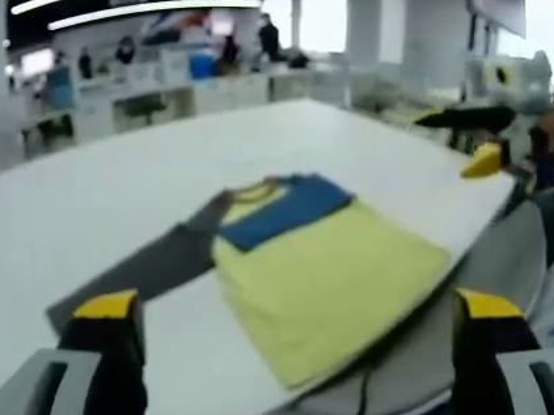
Range to the shirt at [318, 272], in cm? Leave out the unit. -> 43.4
What's the z-distance of pixel [279, 259] from the camera, in cm? Leave out the unit. -> 46.1
Say the depth of pixel [423, 37]. (in cm) Leave out the unit. -> 400.9
